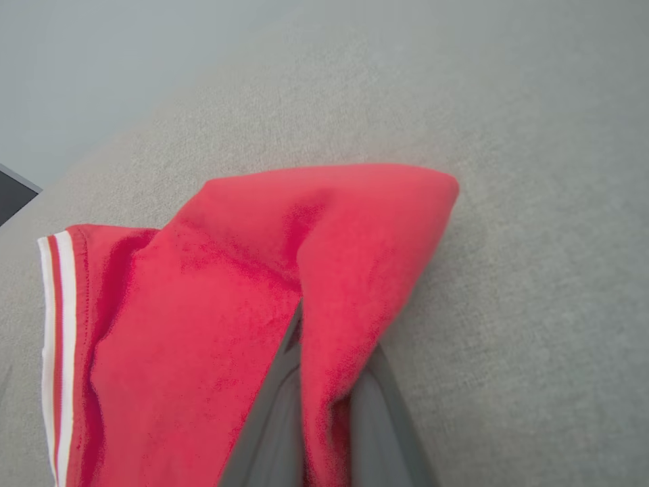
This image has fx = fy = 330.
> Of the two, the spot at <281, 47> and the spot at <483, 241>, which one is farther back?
It's the spot at <281, 47>.
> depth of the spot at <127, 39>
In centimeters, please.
Roughly 59.1 centimetres.
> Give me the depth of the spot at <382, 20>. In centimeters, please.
Maybe 23.5 centimetres.
